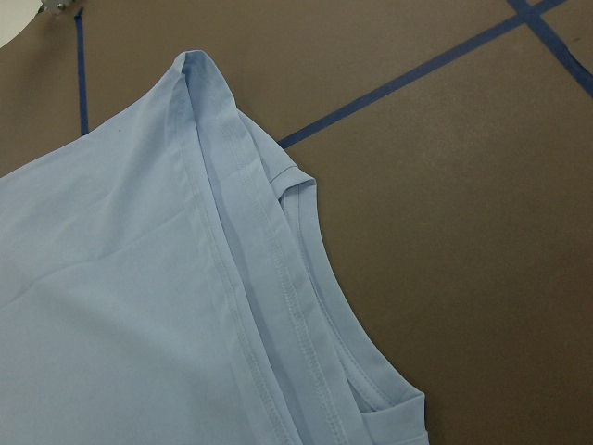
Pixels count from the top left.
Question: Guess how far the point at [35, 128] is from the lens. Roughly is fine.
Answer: 19 inches

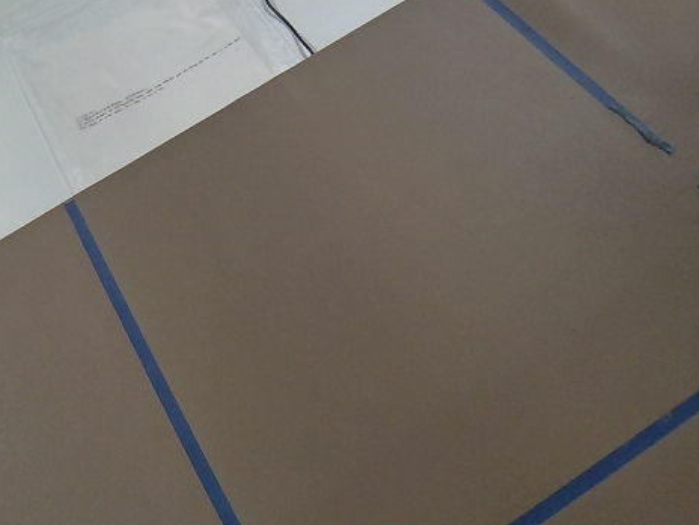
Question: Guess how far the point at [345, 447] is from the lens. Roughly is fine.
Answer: 18 inches

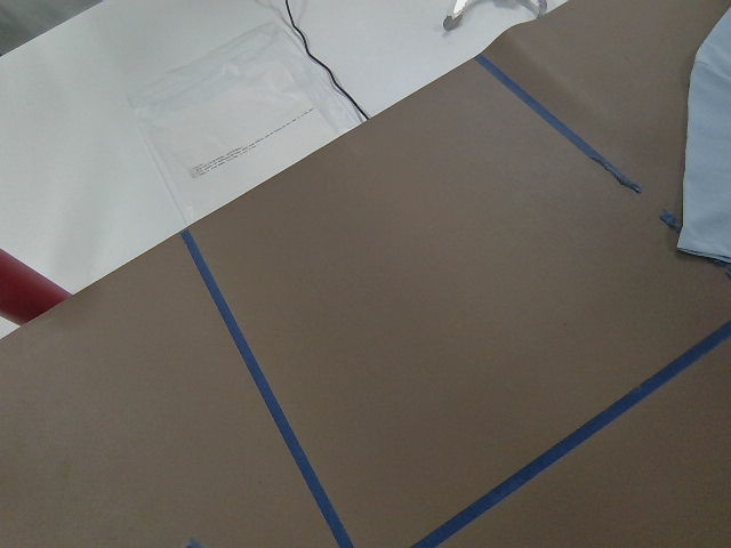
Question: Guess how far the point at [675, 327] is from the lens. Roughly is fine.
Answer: 18 inches

